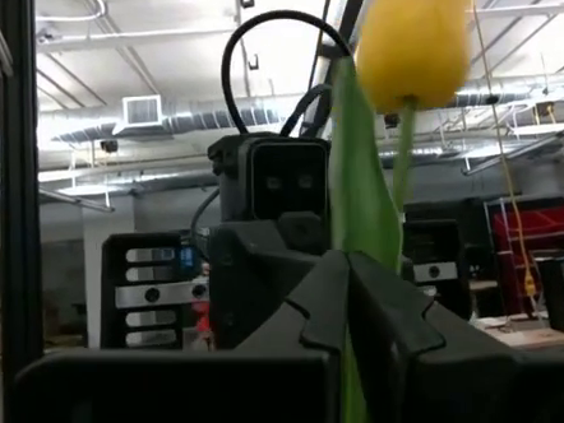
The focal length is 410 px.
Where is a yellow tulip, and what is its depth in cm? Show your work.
Pixel: (412, 42)
Endpoints: (359, 40), (467, 40)
Apparent size = 467 - 359 = 108 px
Physical size ~ 3.3 cm
Distance from the camera = focal length * physical size / apparent size = 410 * 3.3 / 108 = 12.5 cm
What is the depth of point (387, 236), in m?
0.115
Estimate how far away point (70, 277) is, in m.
5.001
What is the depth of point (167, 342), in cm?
19.3
